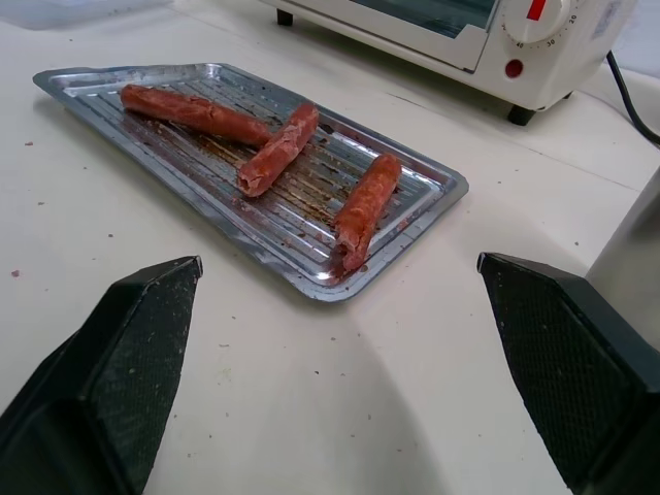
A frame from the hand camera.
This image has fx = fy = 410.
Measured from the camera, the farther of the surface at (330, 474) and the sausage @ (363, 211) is the sausage @ (363, 211).
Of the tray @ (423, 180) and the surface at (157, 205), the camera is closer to the surface at (157, 205).
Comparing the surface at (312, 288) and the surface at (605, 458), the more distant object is the surface at (312, 288).
